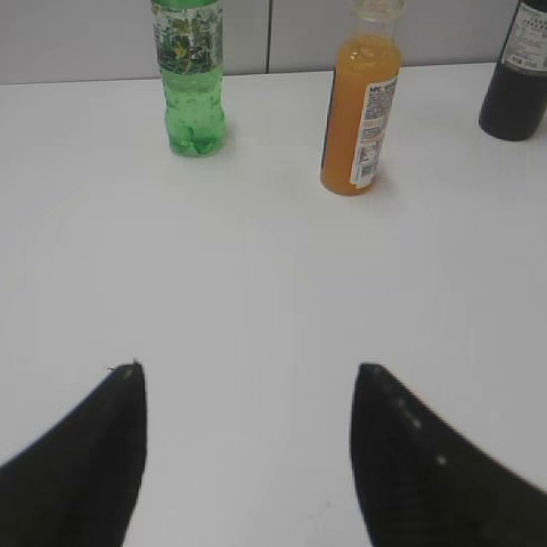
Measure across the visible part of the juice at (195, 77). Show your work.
True size ~ 5.4 cm
Endpoints: (162, 79), (221, 76)
Apparent size = sqrt((221 - 162)**2 + (79 - 76)**2) = 59 px
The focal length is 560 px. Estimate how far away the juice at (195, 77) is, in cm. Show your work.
Depth = focal length * true size / apparent size = 560 * 5.4 / 59 = 51.3 cm
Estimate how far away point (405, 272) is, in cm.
45.3
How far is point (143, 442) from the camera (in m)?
0.115
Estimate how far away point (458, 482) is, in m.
0.075
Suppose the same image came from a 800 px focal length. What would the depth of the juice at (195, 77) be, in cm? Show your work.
Depth = focal length * true size / apparent size = 800 * 5.4 / 59 = 73.2 cm
